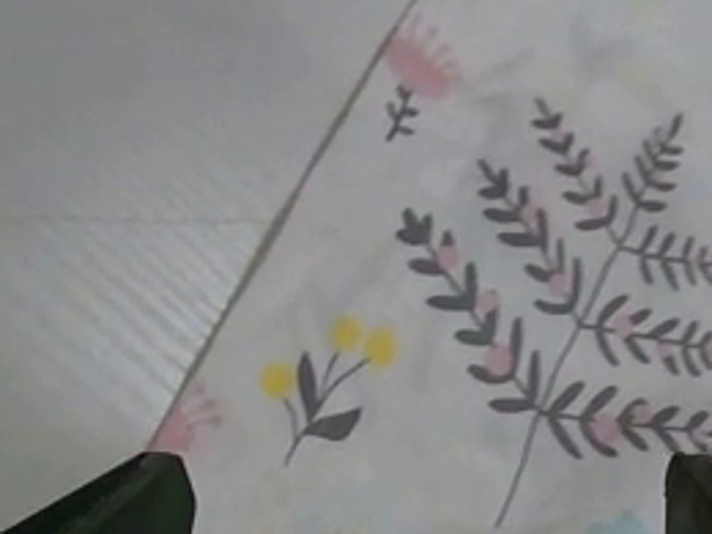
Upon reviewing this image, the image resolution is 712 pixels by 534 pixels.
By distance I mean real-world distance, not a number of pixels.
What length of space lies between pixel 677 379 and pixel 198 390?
5.28 inches

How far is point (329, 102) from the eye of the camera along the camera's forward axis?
0.24 meters

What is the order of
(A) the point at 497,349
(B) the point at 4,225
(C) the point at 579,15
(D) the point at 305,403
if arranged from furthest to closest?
(C) the point at 579,15 → (A) the point at 497,349 → (D) the point at 305,403 → (B) the point at 4,225

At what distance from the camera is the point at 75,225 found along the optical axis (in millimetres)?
209

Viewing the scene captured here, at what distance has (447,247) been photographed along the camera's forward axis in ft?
0.82

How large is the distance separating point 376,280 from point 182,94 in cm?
5.7

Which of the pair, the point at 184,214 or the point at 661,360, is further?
the point at 661,360

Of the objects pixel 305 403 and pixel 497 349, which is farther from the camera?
pixel 497 349

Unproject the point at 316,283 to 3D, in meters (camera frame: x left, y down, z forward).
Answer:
(0.008, 0.004, 0.232)

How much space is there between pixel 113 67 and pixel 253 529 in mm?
96

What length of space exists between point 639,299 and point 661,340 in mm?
13

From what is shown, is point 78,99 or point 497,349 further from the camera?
point 497,349

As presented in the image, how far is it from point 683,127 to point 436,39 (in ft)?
0.27

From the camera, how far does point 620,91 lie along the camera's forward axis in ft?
0.92

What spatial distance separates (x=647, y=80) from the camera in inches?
11.29

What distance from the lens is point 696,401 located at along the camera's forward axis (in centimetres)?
28.4

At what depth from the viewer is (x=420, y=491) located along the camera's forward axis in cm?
23.9

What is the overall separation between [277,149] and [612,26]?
4.12 inches

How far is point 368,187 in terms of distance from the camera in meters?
0.24

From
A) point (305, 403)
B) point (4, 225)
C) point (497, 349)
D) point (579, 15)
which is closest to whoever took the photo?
point (4, 225)

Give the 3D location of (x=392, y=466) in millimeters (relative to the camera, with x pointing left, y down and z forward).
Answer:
(-8, 45, 237)

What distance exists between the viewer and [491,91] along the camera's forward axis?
0.855 ft

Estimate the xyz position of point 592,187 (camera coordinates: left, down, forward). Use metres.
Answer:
(-0.061, -0.020, 0.273)
